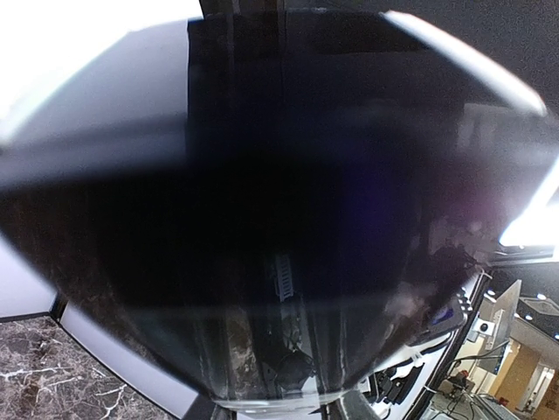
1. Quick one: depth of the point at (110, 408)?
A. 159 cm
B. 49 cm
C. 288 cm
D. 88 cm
B.
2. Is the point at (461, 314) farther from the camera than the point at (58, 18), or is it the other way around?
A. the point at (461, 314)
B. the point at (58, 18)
B.
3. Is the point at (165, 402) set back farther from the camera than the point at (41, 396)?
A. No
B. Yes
B.
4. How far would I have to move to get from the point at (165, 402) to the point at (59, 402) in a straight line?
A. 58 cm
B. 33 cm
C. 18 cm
B.
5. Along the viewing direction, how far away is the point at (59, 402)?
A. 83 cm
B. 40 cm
B.
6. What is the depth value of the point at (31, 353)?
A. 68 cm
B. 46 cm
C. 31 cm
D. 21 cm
B.
